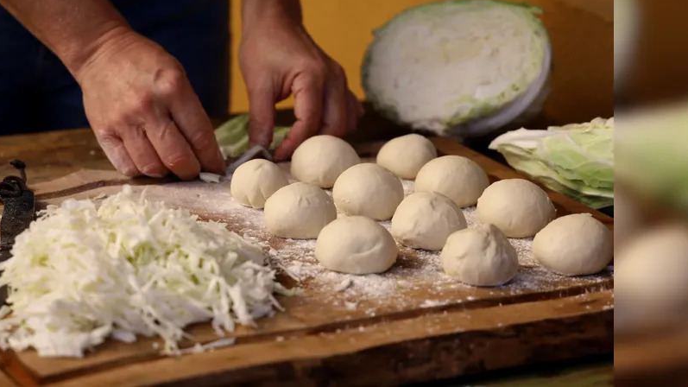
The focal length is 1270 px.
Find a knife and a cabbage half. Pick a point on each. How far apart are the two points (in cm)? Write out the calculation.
Knife: pixel (8, 232), depth ≈ 101.5 cm
Cabbage half: pixel (460, 67), depth ≈ 135.1 cm
Difference across the image ≈ 43.7 cm
Depth difference = 135.1 − 101.5 = 33.6 cm
Straight-line distance = √(difference across the image² + depth difference²) = √(43.7² + 33.6²) = 55.1 cm
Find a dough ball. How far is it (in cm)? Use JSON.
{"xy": [356, 246], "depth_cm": 93.0}
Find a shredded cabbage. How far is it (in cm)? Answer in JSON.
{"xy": [124, 278], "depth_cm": 86.8}
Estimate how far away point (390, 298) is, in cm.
90.0
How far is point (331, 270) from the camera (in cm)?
94.5
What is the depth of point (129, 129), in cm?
113.8
